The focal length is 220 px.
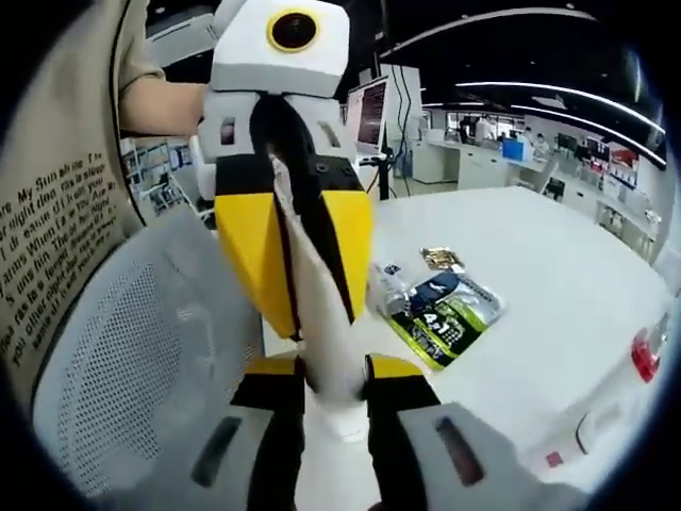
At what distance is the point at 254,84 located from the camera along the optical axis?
93 mm

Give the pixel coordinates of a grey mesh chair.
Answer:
(137, 351)

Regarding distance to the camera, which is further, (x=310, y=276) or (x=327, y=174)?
(x=327, y=174)

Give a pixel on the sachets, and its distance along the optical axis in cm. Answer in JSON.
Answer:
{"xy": [445, 313], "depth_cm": 25.1}

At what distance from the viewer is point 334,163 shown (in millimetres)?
100

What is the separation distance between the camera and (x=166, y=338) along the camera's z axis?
0.159 meters

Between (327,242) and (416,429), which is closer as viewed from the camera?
(416,429)

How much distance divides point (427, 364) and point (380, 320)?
0.082 metres

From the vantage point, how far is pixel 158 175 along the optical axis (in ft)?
10.948

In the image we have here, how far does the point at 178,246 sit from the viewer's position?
0.217 metres

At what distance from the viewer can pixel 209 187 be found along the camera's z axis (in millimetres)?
83

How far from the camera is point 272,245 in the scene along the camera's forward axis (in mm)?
73

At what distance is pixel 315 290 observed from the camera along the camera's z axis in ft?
0.238

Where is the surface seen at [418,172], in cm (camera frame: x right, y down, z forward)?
(139.8, -142.9, 352.4)

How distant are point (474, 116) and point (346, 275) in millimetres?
6179

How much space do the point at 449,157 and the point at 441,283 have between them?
3829 mm

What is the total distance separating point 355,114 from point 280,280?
81.1cm

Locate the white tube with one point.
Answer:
(319, 357)

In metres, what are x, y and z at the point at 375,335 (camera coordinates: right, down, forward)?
(0.042, 0.092, 0.243)

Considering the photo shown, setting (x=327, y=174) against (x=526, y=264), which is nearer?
(x=327, y=174)
